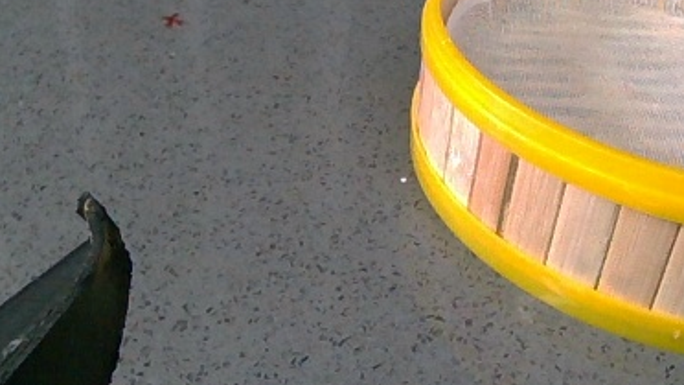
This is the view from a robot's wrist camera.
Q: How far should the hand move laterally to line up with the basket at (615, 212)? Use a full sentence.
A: Measured sideways from the fingers, the position of the basket at (615, 212) is 7 cm right.
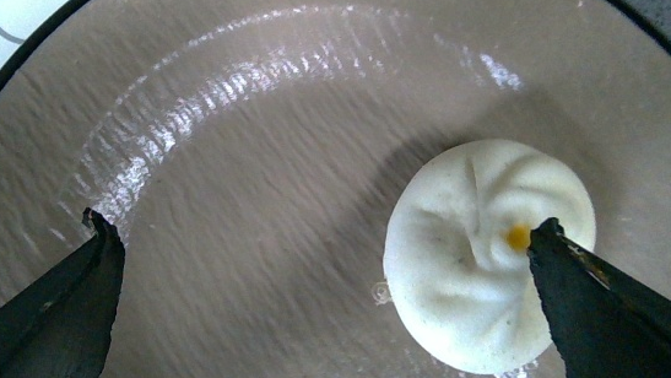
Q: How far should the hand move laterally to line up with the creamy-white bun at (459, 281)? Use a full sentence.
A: Measured sideways from the fingers, the position of the creamy-white bun at (459, 281) is 3 cm right.
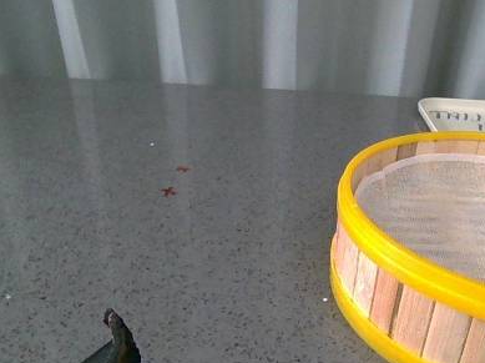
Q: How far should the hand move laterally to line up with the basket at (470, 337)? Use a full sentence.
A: Measured sideways from the fingers, the position of the basket at (470, 337) is 7 cm right.
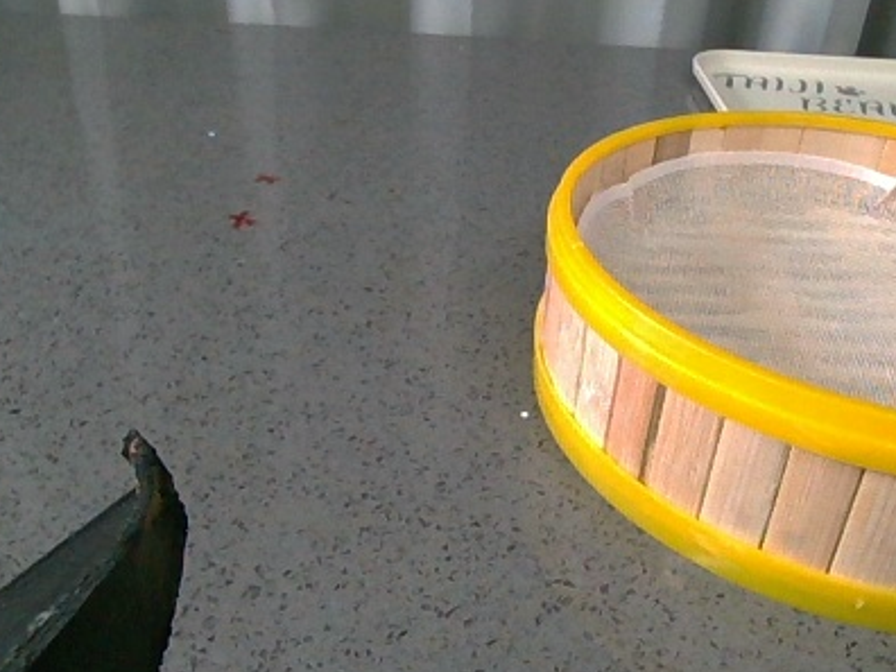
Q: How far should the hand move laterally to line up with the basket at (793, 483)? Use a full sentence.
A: Measured sideways from the fingers, the position of the basket at (793, 483) is 7 cm right.
